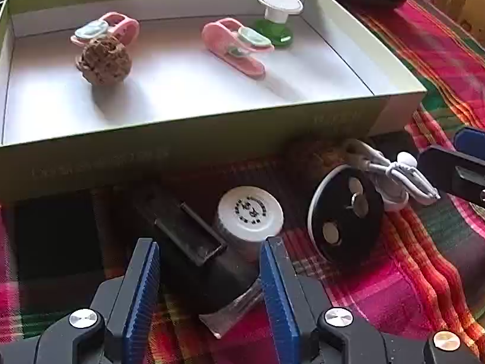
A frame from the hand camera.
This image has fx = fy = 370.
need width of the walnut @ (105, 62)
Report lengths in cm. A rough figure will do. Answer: around 3 centimetres
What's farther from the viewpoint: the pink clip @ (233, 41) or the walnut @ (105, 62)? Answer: the pink clip
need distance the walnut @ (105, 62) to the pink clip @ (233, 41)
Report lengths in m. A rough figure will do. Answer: around 0.08 metres
